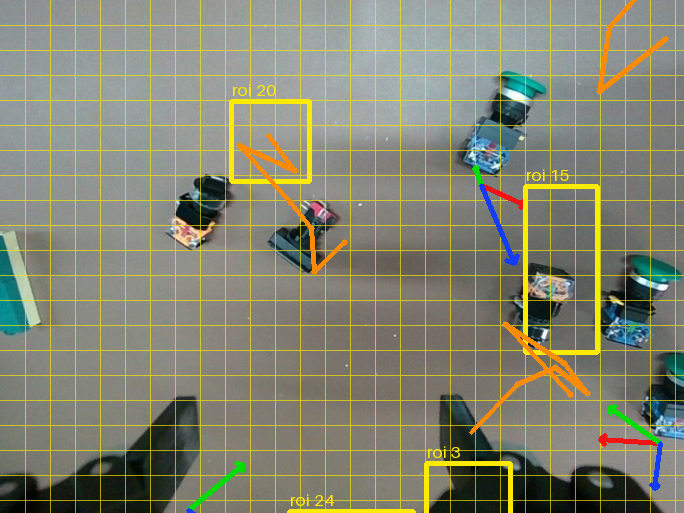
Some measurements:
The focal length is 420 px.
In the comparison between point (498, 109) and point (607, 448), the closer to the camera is point (498, 109).
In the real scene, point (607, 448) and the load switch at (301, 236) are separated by 15.7 inches, point to point.
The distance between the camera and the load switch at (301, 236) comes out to 15.8 inches.
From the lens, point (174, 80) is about 15.4 inches away.
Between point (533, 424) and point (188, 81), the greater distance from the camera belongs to point (533, 424).
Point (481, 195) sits 15.0 inches from the camera.
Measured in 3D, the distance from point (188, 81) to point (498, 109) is 11.1 inches.
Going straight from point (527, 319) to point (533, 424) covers 5.8 inches.
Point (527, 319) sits 15.1 inches from the camera.
